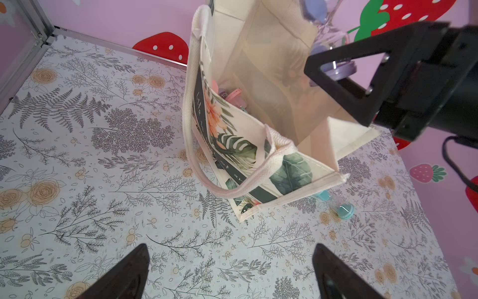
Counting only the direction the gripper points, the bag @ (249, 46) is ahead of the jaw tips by 11.5 in.
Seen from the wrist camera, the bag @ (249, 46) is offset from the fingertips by 1.2 in to the right.
